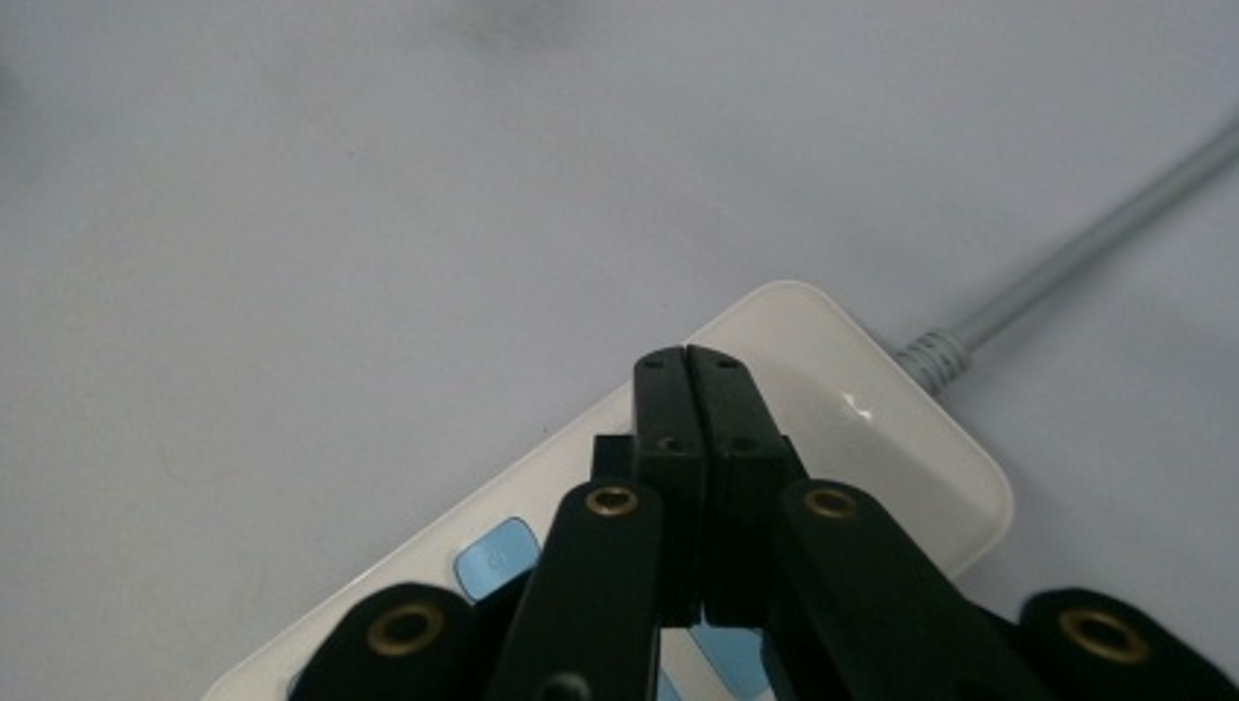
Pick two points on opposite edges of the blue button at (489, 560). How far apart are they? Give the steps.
Physical size ≈ 1.8 cm
Opposite edges: (458, 581), (532, 534)
Apparent size = sqrt((532 - 458)^2 + (581 - 534)^2) = 88 px
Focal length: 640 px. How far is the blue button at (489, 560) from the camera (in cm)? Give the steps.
Depth = focal length * physical size / apparent size = 640 * 1.8 / 88 = 13.1 cm
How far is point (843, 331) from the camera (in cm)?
13.6
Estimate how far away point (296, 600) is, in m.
0.17
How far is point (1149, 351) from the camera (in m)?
0.15
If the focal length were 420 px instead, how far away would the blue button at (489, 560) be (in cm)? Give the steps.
Depth = focal length * physical size / apparent size = 420 * 1.8 / 88 = 8.6 cm
